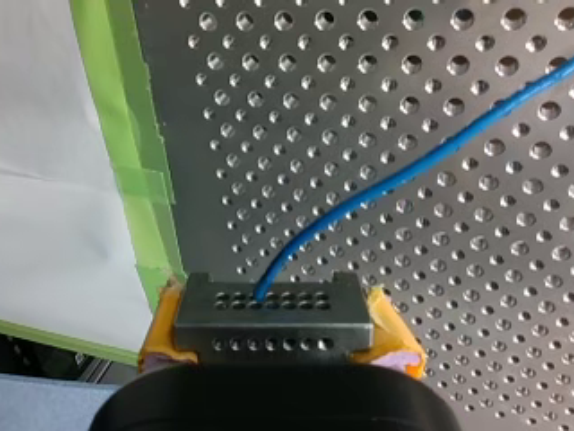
Where along the depth axis is the perforated table at column 528, row 297, counting from the camera (centimetres)? 32 cm
camera-to-surface at column 375, row 166 minus camera-to-surface at column 497, row 35 (centimetres)? 6 cm
How far is it from the perforated table at column 528, row 297 over to the surface at column 469, row 352 (centimetres)? 6 cm
How far away does the surface at column 81, row 176 sit from the point where this was shot (centimetres)? 38 cm
Does the surface at column 469, row 352 sit beyond the 80 cm mark from the camera? No
The surface at column 555, row 171 or the surface at column 185, row 187: which one is nearer the camera? The surface at column 555, row 171
please estimate depth for the surface at column 144, row 228
Measure in centimetres. 39 cm
I'd like to know the distance between the surface at column 555, row 171 and the surface at column 144, row 228. Measure in centimetres. 26 cm
